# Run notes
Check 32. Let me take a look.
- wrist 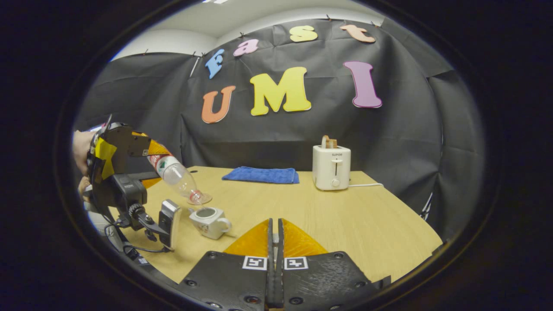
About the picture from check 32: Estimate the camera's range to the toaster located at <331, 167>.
Approximately 0.430 m.

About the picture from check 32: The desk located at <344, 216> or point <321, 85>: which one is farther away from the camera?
Point <321, 85>.

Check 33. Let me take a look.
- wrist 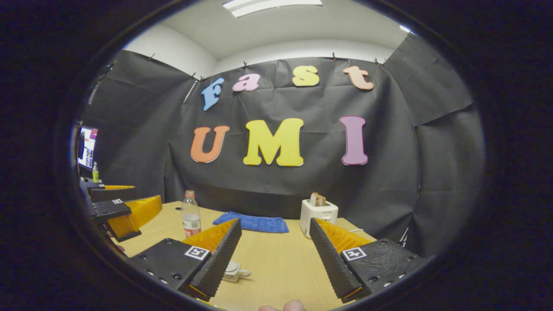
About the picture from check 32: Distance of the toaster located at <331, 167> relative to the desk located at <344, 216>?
Approximately 0.196 m.

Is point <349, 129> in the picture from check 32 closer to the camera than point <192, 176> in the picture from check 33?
Yes.

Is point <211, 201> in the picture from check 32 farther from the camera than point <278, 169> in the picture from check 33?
No.

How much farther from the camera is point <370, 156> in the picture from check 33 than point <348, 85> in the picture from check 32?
0.119 m.

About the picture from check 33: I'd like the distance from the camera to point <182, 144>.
Approximately 0.895 m.

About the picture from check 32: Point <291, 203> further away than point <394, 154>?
No.

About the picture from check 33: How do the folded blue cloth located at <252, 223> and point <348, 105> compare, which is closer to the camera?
The folded blue cloth located at <252, 223>.

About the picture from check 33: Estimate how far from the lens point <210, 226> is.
Approximately 0.507 m.

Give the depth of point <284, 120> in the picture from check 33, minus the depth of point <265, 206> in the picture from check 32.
0.409 m.

